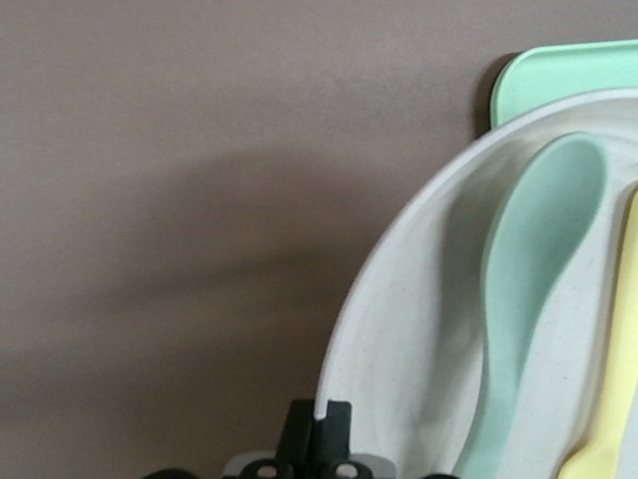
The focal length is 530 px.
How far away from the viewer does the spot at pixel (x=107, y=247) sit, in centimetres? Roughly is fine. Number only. 26
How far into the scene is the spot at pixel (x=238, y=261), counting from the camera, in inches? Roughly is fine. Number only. 11
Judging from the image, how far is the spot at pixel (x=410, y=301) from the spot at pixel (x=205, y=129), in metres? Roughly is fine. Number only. 0.16
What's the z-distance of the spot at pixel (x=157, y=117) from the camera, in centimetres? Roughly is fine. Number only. 26
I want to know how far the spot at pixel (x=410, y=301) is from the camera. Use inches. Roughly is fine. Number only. 6
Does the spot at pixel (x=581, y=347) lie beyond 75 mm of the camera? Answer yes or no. yes
